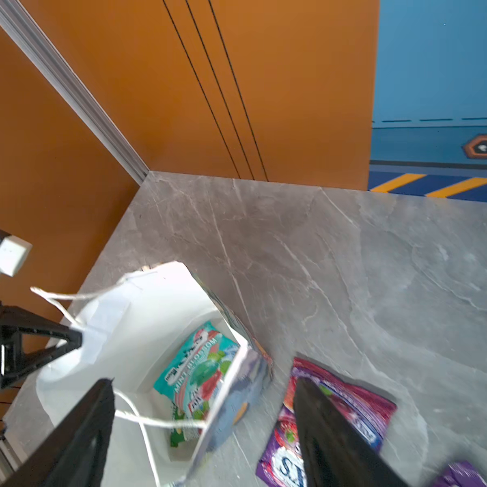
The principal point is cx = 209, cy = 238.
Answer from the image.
Estimate the offset from the camera to the teal snack packet in mm, expressed along x right, y down, z forward. -> (-20, 207, 412)
